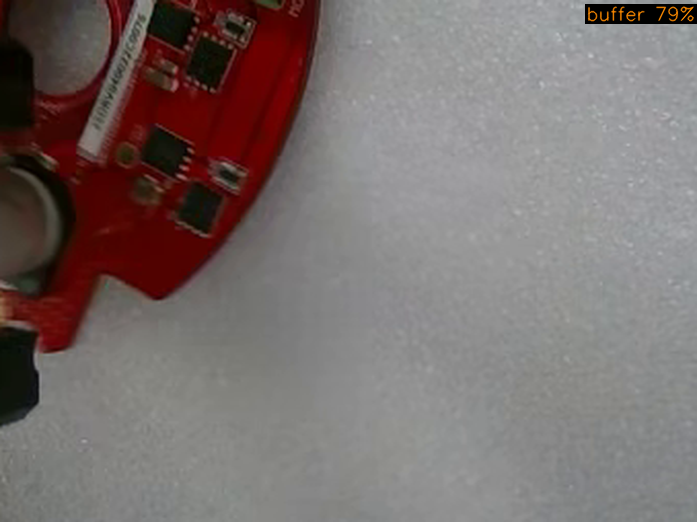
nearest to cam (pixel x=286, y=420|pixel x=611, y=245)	pixel x=611, y=245
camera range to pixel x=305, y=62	10.1 cm
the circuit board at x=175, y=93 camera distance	10.8 cm
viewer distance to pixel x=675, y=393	8.8 cm
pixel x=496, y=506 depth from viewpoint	9.9 cm
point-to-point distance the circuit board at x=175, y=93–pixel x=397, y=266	3.7 cm
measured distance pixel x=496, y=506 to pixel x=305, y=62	6.0 cm
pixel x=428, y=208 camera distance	9.8 cm
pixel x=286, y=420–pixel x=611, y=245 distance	4.9 cm
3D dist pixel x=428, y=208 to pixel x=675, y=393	3.5 cm
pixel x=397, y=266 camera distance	10.1 cm
